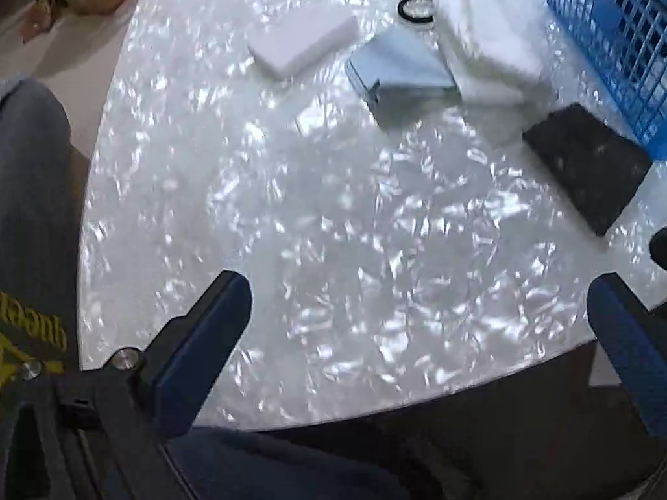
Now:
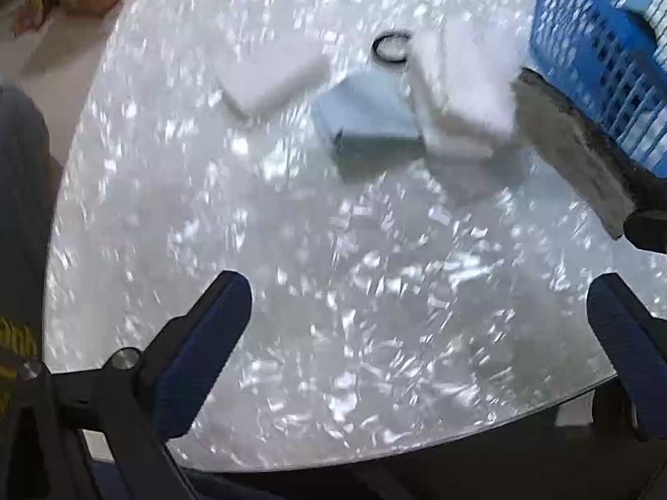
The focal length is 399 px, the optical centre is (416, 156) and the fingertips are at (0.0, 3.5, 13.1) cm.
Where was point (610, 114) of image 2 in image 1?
[631, 54]
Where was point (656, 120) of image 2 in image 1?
out of view
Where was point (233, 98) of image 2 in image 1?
[266, 62]
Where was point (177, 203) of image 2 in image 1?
[215, 163]
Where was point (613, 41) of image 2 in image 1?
out of view
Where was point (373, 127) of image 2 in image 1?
[408, 78]
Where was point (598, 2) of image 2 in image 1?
out of view
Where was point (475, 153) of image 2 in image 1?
[507, 97]
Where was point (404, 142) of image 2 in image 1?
[439, 91]
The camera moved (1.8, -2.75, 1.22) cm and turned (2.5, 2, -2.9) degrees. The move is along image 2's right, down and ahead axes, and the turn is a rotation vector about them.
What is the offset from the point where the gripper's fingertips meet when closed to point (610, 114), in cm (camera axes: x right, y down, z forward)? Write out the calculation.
In image 1: (631, 54)
Lens distortion: too large to triangulate
Estimated depth ~ 26.9 cm
Right of the camera ~ 14.4 cm
Down from the camera ~ -3.1 cm
Offset = (right, down, depth) - fingertips = (14.4, -3.1, 26.9) - (0.0, 3.5, 13.1) = (14.4, -6.6, 13.8) cm
Between the fingers? no
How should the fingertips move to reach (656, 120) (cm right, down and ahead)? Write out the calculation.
In image 1: out of view, so can't triangulate
Estimated depth ~ 21.6 cm
Right of the camera ~ 15.0 cm
Down from the camera ~ -2.2 cm
Offset = (right, down, depth) - fingertips = (15.0, -2.2, 21.6) - (0.0, 3.5, 13.1) = (15.0, -5.7, 8.5) cm
Between the fingers? no
